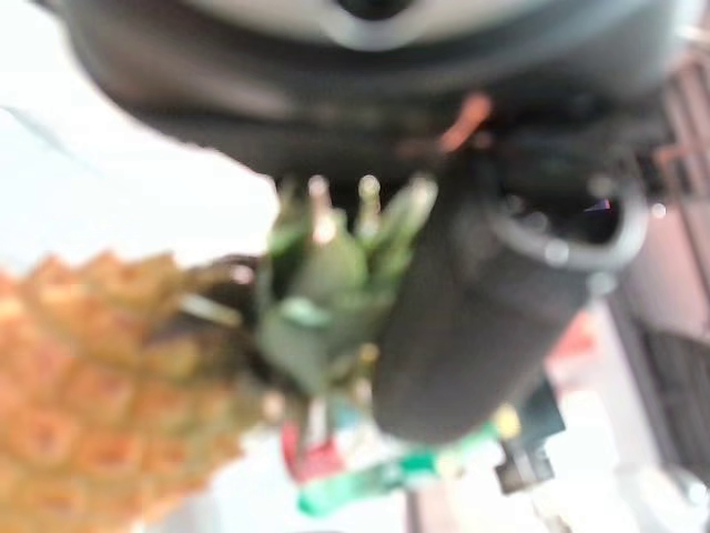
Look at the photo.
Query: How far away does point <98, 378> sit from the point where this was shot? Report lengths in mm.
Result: 73
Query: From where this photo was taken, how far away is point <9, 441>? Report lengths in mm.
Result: 65
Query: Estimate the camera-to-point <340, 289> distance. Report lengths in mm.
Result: 83
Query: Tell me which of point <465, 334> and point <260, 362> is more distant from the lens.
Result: point <260, 362>
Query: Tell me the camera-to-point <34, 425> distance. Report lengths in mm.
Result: 66
